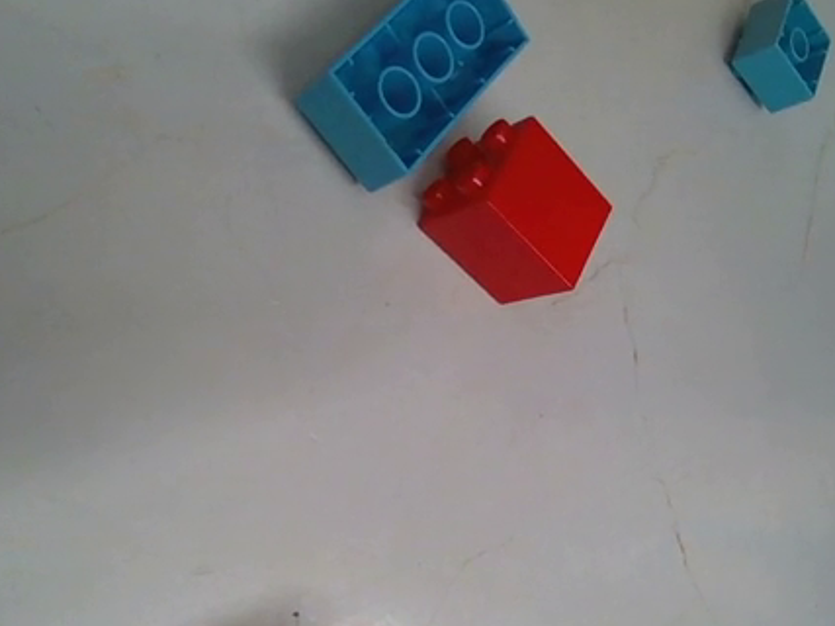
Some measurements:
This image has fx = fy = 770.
(1) How do I get the red lego at pixel column 517, row 212 to the location of the blue lego at pixel column 386, row 102? Answer in camera directions: left/right, up/down, forward/back. In centimetres, please.
Solution: 3.5 cm to the left; 2.4 cm up; 1.2 cm back.
(2) Does the width of the red lego at pixel column 517, row 212 fall short of 2.8 cm? True or false?
Solution: False.
